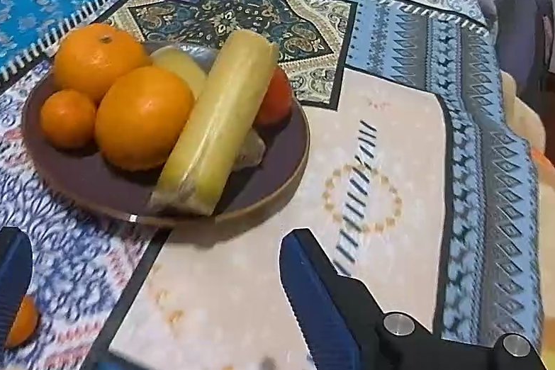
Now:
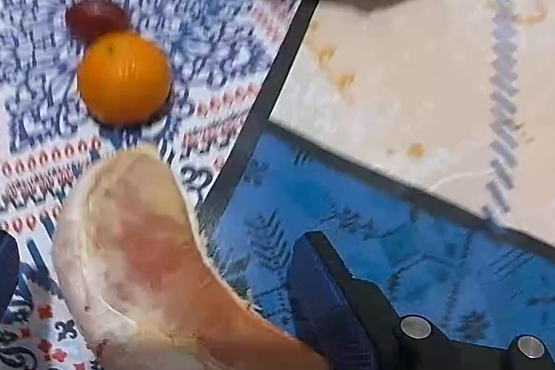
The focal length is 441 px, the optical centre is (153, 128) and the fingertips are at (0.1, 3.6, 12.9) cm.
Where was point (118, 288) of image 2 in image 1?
out of view
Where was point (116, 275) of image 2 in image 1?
out of view
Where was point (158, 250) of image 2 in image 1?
out of view
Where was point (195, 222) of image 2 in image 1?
out of view
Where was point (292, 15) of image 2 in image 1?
[138, 260]
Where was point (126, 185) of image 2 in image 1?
out of view
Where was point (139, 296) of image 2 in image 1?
out of view
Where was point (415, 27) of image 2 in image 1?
[252, 259]
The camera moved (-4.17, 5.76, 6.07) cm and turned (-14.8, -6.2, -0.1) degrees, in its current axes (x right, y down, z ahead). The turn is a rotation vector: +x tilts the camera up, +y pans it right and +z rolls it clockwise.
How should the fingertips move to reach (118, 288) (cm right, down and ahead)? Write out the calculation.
Match in image 1: out of view, so can't triangulate
Depth by eye ~ 11.1 cm
Right of the camera ~ -0.9 cm
Down from the camera ~ 4.2 cm
Offset = (right, down, depth) - fingertips = (-0.9, 4.2, 11.1) - (0.1, 3.6, 12.9) = (-1.0, 0.6, -1.8) cm
Between the fingers? yes
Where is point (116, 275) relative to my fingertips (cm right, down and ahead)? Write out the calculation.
Match in image 1: out of view, so can't triangulate
Depth by eye ~ 11.3 cm
Right of the camera = (x - centre x) * depth / focal length = (116 - 153) * 11.3 / 441 = -0.9 cm
Down from the camera = (y - centre y) * depth / focal length = (275 - 128) * 11.3 / 441 = 3.8 cm
Offset = (right, down, depth) - fingertips = (-0.9, 3.8, 11.3) - (0.1, 3.6, 12.9) = (-1.0, 0.2, -1.6) cm
Between the fingers? yes
